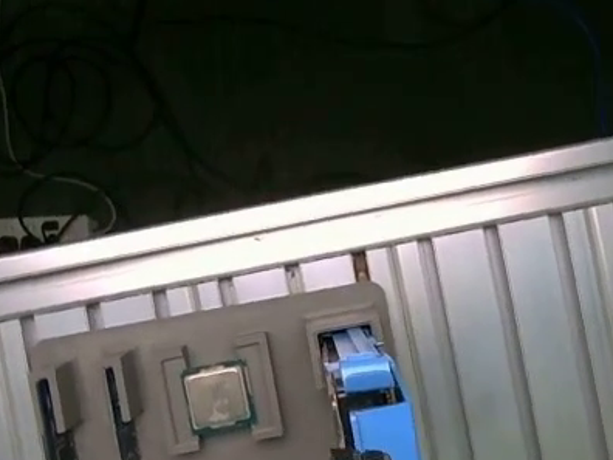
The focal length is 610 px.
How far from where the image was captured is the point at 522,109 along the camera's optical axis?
119.5 centimetres

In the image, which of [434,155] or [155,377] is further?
[434,155]

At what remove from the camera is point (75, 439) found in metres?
0.353

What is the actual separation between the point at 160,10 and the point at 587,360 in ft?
3.583

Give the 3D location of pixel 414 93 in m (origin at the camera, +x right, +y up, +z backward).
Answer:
(0.211, 0.267, -1.199)

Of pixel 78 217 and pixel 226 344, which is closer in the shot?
pixel 226 344

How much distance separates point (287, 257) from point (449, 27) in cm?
98.1

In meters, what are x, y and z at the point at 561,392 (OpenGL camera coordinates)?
(0.152, -0.097, -0.357)

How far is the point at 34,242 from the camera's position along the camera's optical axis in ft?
3.851

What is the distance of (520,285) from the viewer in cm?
36.0

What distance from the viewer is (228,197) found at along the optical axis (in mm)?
1196

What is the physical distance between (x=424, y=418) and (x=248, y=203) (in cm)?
87.0

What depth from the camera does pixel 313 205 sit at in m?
0.363

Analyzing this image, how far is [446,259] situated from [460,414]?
93 mm

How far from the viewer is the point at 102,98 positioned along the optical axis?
121.1 cm

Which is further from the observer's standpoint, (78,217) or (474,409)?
(78,217)

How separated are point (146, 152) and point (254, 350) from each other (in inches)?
36.61

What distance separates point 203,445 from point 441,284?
0.550ft

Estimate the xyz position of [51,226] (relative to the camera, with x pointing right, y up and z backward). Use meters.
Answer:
(-0.489, 0.006, -1.191)

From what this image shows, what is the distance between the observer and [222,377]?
1.120 feet

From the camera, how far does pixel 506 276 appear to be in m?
0.361
